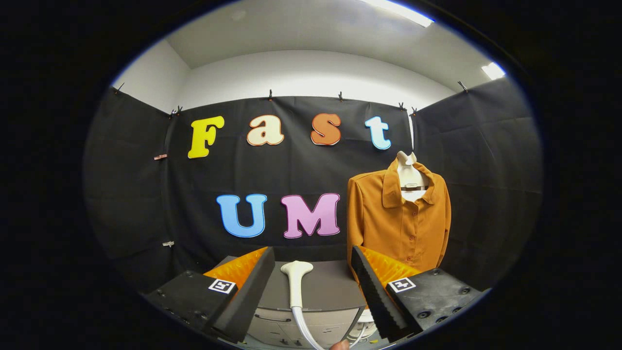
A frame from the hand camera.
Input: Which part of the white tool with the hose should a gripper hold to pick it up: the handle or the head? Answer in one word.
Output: Handle
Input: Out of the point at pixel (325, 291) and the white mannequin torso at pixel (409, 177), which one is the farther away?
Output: the white mannequin torso
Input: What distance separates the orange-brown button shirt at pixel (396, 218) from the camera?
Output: 42.8cm
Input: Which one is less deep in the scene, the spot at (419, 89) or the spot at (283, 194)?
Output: the spot at (283, 194)
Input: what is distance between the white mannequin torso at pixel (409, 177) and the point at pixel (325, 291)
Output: 49.6cm
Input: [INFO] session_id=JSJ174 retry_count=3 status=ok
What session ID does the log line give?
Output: JSJ174
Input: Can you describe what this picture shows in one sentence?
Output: A gripper faces a white steamer-like tool with a hose and an orange-brown shirt on a white mannequin, in front of black curtains with colorful letters.
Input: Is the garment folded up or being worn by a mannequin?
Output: It is being worn by a mannequin.
